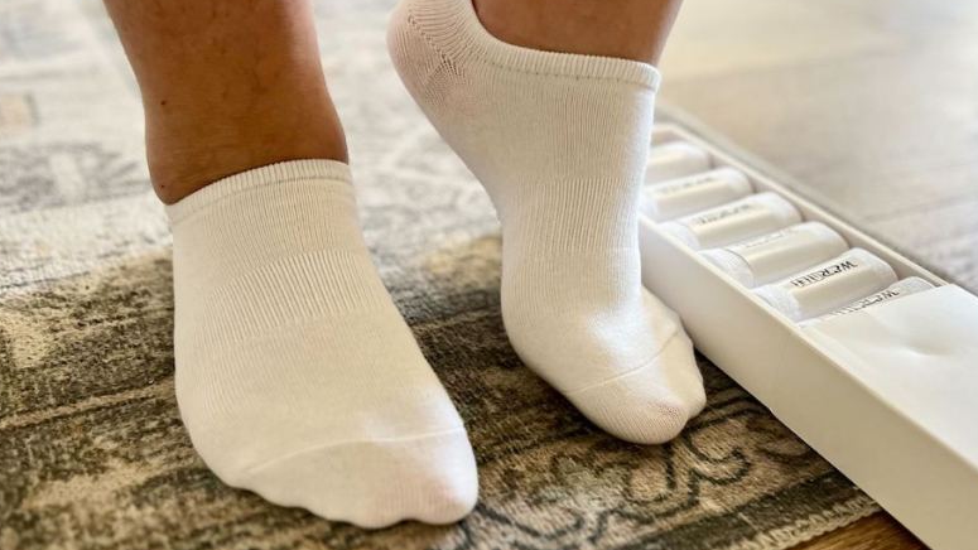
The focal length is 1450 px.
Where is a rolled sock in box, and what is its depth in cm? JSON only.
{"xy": [777, 252], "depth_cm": 64.8}
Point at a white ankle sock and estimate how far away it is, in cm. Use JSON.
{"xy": [554, 202], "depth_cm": 60.7}
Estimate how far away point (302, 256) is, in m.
0.577
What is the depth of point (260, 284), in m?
0.570
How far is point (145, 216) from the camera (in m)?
0.726
